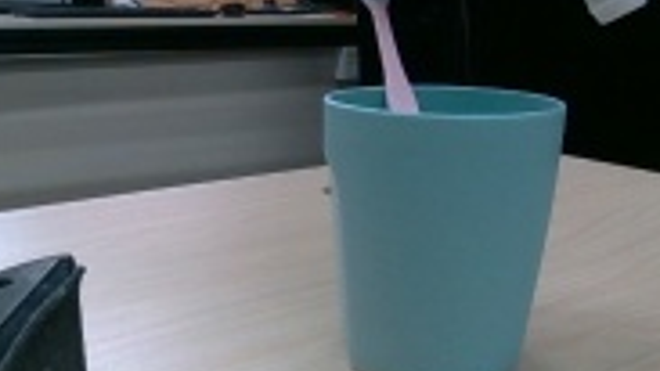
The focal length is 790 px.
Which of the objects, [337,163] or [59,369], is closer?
[59,369]

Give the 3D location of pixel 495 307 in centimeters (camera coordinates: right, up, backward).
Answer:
(5.8, -4.3, -27.3)

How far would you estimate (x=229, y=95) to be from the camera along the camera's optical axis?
1684 mm

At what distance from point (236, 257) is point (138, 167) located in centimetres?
122.0

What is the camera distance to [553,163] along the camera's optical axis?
0.272 m

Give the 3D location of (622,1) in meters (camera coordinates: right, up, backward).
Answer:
(0.091, 0.057, -0.253)

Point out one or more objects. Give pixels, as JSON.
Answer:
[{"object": "pink toothbrush", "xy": [376, 16]}]

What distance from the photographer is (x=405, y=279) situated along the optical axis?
0.267m

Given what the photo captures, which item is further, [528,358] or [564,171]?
[564,171]

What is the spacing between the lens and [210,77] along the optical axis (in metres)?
1.652

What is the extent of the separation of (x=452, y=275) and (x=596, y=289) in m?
0.153

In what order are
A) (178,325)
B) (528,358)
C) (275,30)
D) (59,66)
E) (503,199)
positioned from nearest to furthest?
(503,199) → (528,358) → (178,325) → (275,30) → (59,66)

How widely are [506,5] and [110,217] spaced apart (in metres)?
1.158

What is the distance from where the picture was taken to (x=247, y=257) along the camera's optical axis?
42.5cm

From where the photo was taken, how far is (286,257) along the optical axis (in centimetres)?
42.6

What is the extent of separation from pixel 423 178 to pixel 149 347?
0.136 meters

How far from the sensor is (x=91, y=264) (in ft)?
1.335

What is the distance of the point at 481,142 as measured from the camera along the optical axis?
0.250 metres
